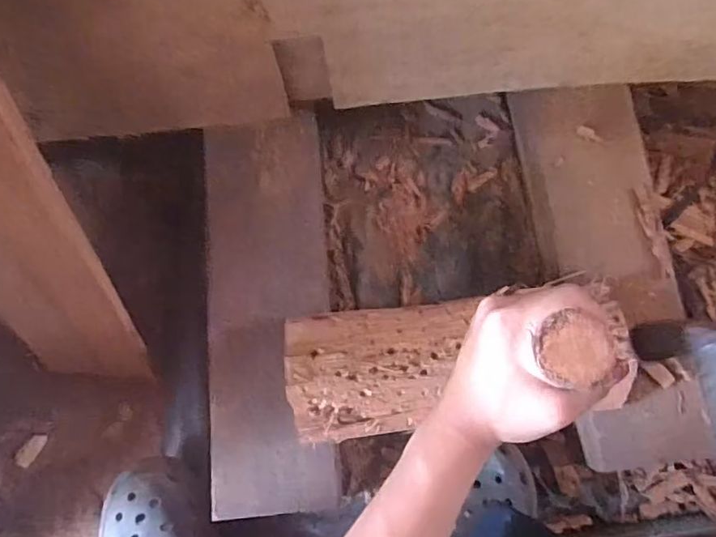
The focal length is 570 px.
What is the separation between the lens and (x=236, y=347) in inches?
22.13

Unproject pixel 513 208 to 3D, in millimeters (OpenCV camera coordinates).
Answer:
(177, -68, 644)

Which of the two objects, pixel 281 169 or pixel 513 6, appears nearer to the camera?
pixel 513 6

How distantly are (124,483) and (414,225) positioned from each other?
39.2 centimetres

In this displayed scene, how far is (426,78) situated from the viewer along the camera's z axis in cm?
56.9

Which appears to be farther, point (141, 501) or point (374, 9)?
point (141, 501)

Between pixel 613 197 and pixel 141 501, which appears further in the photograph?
pixel 613 197

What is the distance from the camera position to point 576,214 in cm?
58.9

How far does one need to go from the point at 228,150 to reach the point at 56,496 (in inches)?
16.76

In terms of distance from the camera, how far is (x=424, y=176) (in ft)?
2.184

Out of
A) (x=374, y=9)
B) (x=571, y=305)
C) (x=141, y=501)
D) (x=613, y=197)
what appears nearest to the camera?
(x=571, y=305)

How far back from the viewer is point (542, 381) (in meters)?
0.293

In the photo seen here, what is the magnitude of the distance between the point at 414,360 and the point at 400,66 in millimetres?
278

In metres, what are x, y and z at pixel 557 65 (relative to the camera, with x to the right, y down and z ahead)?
(0.202, -0.205, 0.575)

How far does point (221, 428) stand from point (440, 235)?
1.006 feet

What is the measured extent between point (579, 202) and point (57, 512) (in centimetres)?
65.7

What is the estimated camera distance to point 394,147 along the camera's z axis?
2.224 feet

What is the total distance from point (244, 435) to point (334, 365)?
0.415 ft

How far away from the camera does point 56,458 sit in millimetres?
644

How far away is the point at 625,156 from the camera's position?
0.601 metres

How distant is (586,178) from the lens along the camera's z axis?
1.953 feet

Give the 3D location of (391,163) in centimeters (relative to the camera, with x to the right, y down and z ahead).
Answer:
(4.0, -12.3, 67.2)

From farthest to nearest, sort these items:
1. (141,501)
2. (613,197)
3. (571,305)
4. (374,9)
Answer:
(613,197) > (141,501) > (374,9) > (571,305)
